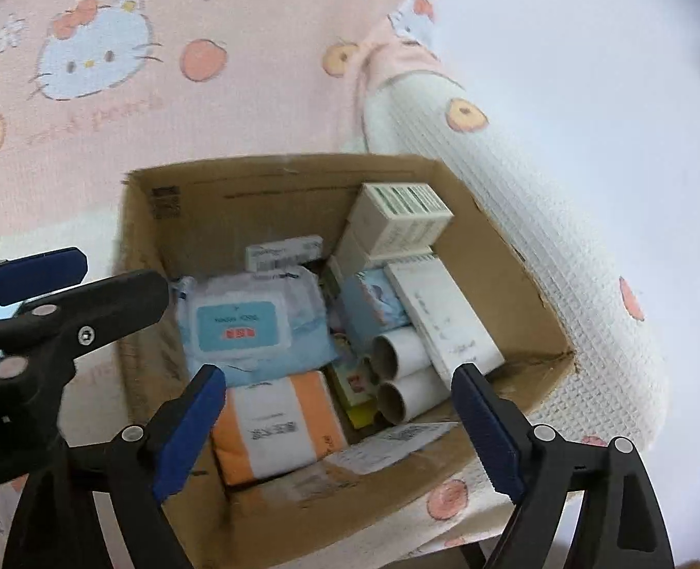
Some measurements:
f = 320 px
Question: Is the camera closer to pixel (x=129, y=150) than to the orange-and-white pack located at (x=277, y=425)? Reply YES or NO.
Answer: NO.

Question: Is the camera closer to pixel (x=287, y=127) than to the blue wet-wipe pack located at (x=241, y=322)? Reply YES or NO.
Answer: NO.

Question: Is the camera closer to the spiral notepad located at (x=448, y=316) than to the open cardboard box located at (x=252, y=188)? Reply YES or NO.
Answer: NO.

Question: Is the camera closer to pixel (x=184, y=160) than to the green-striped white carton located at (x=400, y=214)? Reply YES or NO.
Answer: NO.

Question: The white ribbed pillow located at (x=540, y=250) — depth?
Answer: 10.6 in.

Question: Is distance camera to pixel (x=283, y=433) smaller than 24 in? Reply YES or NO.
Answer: YES.

